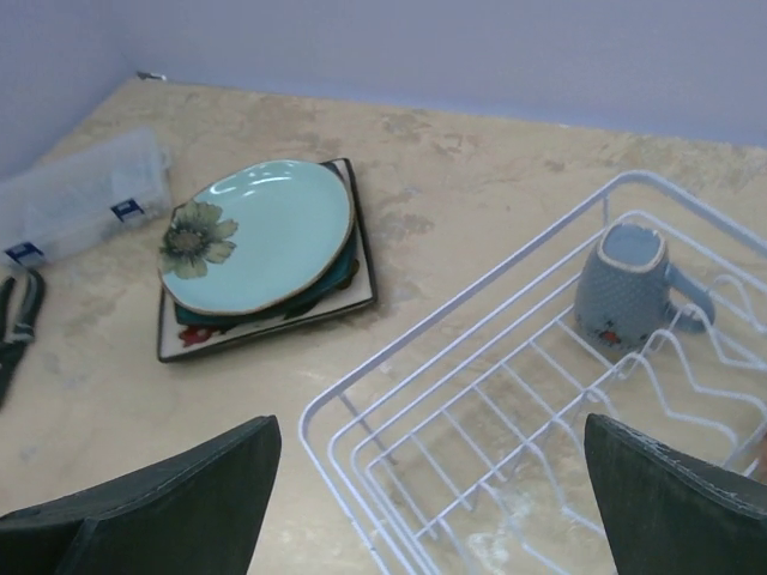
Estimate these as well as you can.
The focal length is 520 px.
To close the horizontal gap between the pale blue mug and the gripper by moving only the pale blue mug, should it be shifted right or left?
left
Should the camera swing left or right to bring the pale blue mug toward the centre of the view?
right
